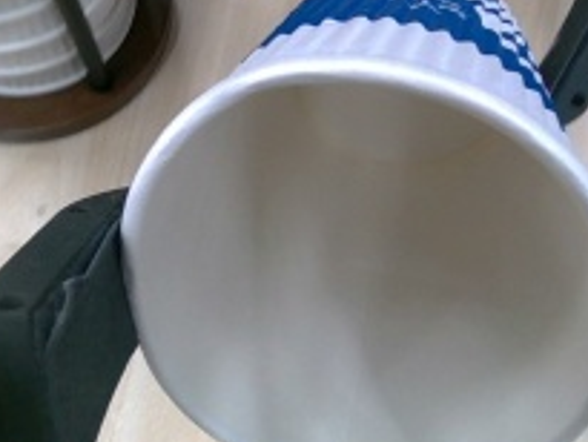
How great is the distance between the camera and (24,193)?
0.217 meters

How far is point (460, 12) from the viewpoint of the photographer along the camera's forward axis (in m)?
0.084

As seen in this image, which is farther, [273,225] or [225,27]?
[225,27]

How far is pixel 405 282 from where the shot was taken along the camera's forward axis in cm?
11.5

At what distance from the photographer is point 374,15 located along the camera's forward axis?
78 mm

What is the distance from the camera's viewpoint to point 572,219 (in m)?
0.084

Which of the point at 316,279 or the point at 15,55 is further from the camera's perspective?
the point at 15,55

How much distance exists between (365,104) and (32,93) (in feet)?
0.418

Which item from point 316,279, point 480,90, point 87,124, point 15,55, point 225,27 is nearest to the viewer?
point 480,90

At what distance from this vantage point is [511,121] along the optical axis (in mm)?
62

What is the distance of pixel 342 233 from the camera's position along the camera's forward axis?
125 millimetres

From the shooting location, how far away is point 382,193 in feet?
0.453

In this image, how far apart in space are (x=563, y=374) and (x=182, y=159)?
5.8cm

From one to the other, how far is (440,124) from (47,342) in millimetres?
103

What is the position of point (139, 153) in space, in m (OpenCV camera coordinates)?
(-0.056, -0.025, 0.226)

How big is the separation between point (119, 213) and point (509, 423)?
0.202ft

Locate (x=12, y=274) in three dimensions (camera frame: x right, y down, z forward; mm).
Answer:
(-32, 6, 71)

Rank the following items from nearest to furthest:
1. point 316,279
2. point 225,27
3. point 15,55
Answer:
point 316,279, point 15,55, point 225,27

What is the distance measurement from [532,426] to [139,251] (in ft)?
0.189

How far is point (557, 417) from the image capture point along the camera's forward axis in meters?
0.082

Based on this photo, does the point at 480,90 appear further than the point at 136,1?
No

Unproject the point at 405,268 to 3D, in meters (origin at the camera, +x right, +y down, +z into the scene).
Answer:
(0.021, 0.009, 0.118)

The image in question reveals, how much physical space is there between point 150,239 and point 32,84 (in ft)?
0.482
